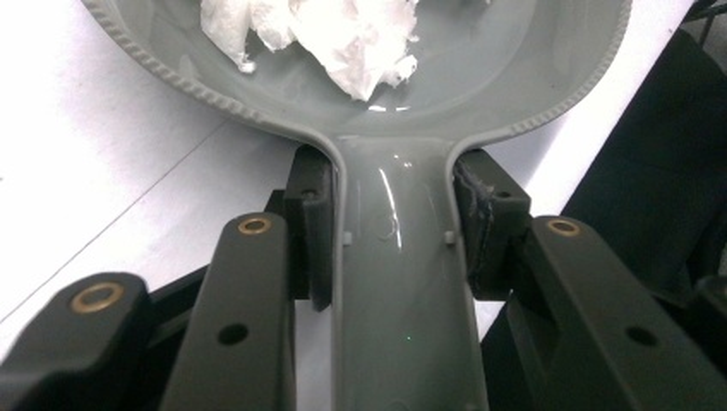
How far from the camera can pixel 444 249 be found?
8.9 cm

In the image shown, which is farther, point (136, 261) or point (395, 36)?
point (395, 36)

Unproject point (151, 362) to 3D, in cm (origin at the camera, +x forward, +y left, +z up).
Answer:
(6.1, 3.5, -2.6)

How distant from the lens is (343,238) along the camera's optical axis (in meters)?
0.089

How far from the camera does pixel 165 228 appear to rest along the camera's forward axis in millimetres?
105

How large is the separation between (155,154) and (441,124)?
8.7 cm

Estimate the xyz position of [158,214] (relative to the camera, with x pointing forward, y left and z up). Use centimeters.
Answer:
(10.6, 5.8, -0.3)

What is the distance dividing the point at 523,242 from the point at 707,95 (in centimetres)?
31.0

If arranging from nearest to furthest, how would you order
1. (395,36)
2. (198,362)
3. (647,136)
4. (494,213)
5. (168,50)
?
(198,362) → (494,213) → (168,50) → (395,36) → (647,136)

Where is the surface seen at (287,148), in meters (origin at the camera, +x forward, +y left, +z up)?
(0.114, 0.023, 0.017)

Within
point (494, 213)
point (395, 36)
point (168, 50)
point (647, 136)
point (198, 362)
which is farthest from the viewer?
point (647, 136)

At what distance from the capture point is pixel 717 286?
0.062 m

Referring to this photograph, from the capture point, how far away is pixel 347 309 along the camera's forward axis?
8.5cm

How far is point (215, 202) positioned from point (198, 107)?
0.032 meters

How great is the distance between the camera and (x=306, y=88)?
0.371 feet

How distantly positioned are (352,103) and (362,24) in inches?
1.12

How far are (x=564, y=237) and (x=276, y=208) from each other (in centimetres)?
6.3

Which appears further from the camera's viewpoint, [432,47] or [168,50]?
[432,47]

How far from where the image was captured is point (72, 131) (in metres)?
0.107

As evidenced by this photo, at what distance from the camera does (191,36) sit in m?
0.107

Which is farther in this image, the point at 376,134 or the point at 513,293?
the point at 376,134

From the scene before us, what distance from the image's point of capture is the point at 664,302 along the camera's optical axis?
6.8 cm

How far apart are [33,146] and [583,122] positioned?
188mm
